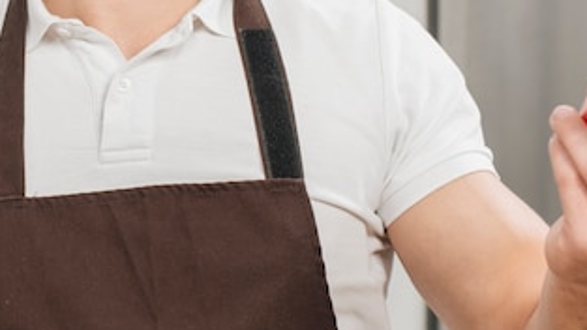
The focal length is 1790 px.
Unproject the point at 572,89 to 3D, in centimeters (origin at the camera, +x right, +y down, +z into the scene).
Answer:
(38, -10, 249)

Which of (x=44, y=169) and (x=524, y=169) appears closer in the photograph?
(x=44, y=169)

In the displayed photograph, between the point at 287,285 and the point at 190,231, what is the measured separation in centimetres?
10

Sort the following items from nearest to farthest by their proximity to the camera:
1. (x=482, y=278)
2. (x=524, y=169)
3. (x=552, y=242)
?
(x=552, y=242) < (x=482, y=278) < (x=524, y=169)

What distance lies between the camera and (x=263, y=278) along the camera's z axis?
1.68 meters

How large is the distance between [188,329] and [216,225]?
3.9 inches

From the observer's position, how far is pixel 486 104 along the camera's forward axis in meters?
2.54

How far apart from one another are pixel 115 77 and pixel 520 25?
95 centimetres

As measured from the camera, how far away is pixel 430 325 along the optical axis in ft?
8.55

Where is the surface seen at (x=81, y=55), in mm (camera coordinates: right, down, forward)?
(-207, -107, 1743)

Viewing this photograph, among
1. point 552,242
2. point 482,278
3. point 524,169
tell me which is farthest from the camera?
point 524,169

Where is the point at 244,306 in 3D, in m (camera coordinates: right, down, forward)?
(-0.05, 0.13, 1.67)

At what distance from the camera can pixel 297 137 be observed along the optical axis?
1.69 meters

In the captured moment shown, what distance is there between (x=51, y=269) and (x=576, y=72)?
1036 millimetres

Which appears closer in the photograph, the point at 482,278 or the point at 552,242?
the point at 552,242

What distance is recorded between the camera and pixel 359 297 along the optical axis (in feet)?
5.55

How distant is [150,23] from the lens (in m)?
1.74

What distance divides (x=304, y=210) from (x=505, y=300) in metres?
0.23

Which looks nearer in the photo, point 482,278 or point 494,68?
point 482,278

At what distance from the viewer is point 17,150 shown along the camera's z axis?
170cm

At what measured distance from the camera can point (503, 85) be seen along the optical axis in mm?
2530

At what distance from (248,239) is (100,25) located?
261mm

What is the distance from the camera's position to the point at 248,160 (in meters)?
1.70
